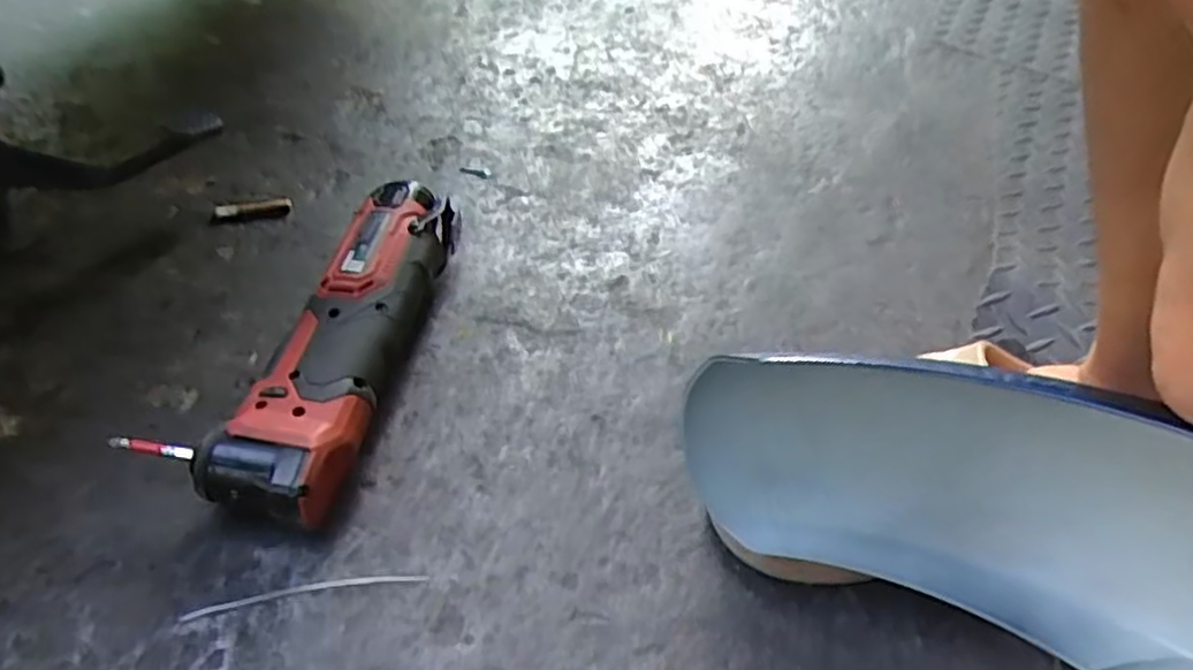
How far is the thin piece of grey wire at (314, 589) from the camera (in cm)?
38.2
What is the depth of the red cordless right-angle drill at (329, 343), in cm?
46.2
